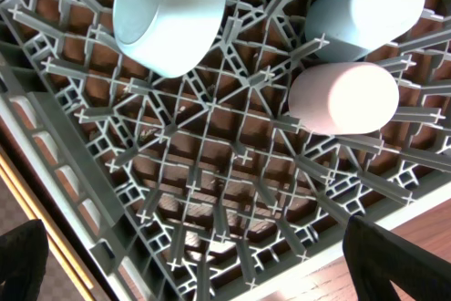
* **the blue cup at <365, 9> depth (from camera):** 233 millimetres
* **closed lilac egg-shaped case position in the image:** not in this picture
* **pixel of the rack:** <206, 192>
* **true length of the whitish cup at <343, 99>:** 101 millimetres
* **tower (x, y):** tower not found
